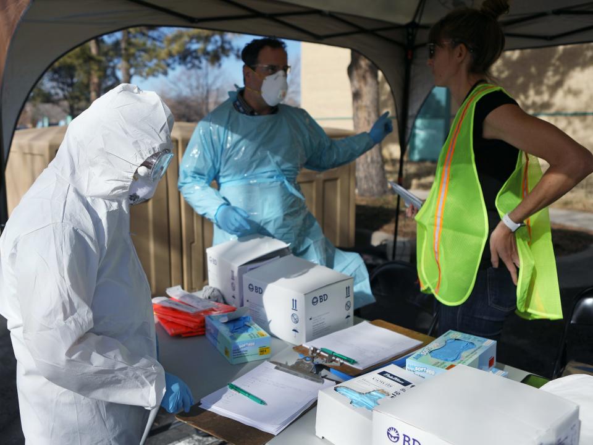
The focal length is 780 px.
width across the white bd box located at column 298, row 298 (m) ... 0.3
the clipboard located at column 380, row 324 size along longest axis (m) ... 0.4
distance camera to the white bd box located at column 298, row 298 (m) ... 2.0
